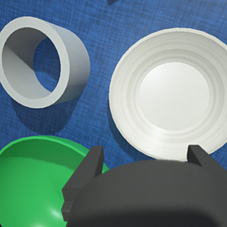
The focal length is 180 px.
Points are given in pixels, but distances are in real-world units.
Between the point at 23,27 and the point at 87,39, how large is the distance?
0.223ft

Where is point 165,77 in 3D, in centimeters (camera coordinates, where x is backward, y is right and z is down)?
(-20.6, 5.9, -4.1)

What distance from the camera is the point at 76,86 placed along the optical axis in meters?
0.22

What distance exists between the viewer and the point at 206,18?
183 mm

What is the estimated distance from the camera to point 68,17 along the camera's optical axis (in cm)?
23.2

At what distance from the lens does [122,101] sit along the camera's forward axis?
21.8 centimetres

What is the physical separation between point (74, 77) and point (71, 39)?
0.04 m

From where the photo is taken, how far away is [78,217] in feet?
0.20

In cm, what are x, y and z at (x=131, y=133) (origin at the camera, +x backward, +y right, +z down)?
(-22.0, 2.1, 2.4)

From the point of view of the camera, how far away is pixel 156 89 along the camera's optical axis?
8.35 inches

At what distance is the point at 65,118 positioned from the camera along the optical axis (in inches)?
10.49

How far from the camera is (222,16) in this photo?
0.18 meters

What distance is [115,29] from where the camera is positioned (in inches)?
8.52

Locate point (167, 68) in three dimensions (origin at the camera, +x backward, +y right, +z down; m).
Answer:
(-0.203, 0.061, -0.050)
